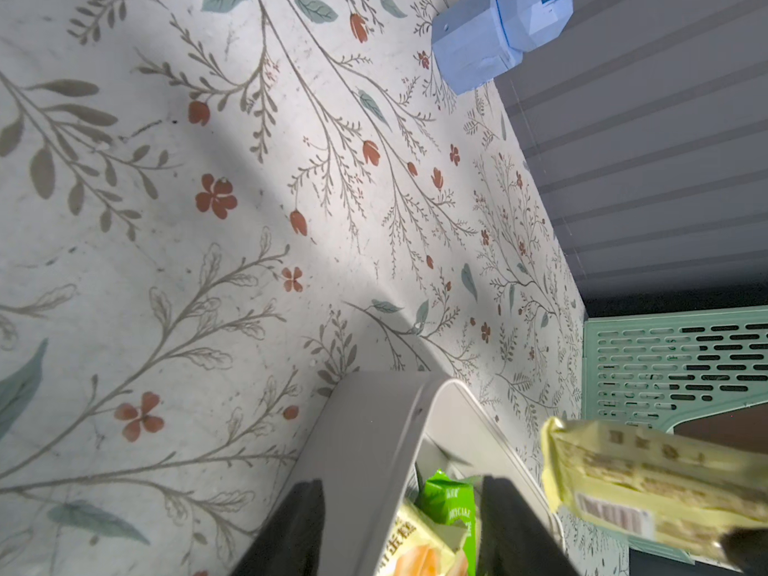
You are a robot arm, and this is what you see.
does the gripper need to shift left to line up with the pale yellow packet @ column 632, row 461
no
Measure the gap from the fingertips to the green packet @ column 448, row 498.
0.128 m
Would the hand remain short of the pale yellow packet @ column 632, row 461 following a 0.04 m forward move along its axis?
no
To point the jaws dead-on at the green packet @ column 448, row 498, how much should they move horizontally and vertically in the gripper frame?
right: 0.028 m; down: 0.102 m
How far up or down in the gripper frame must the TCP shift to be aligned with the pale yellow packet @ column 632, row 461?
down: 0.022 m
